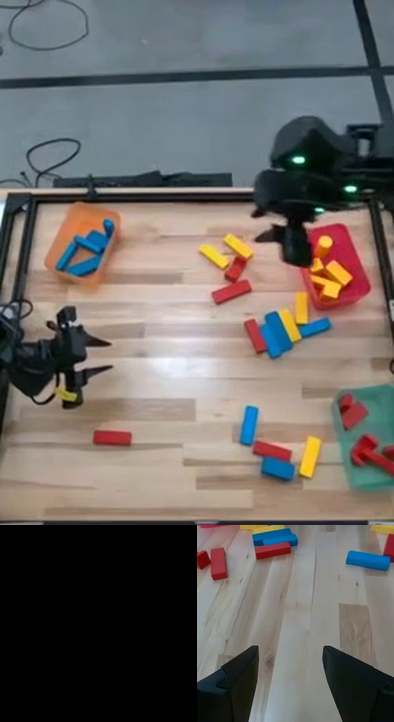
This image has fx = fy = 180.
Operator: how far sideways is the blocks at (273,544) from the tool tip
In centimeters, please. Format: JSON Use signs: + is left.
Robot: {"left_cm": 1.4}
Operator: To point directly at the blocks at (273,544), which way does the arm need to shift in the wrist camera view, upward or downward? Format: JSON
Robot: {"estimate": "up"}
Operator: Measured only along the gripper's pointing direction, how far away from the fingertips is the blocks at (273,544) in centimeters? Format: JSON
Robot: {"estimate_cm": 32.2}
